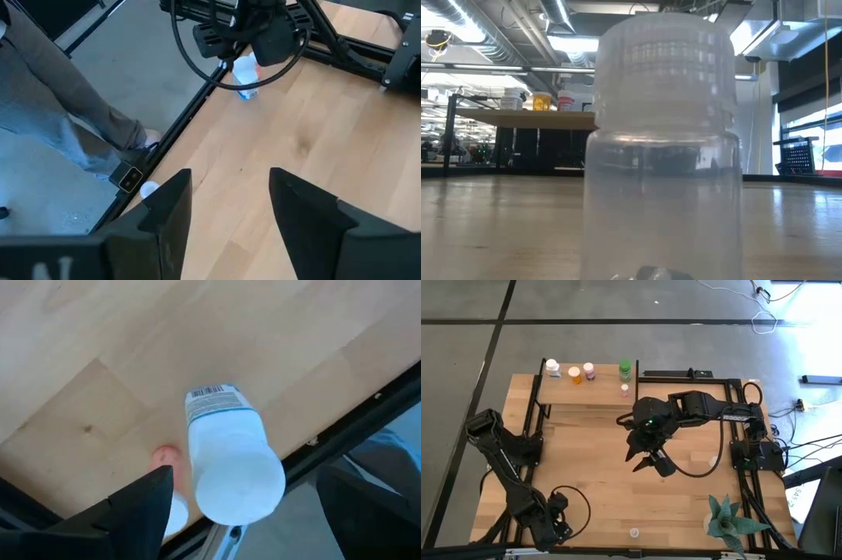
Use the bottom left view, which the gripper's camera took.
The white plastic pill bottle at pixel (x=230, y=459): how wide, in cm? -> 3.7 centimeters
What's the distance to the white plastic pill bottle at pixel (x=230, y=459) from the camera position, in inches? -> 4.3 inches
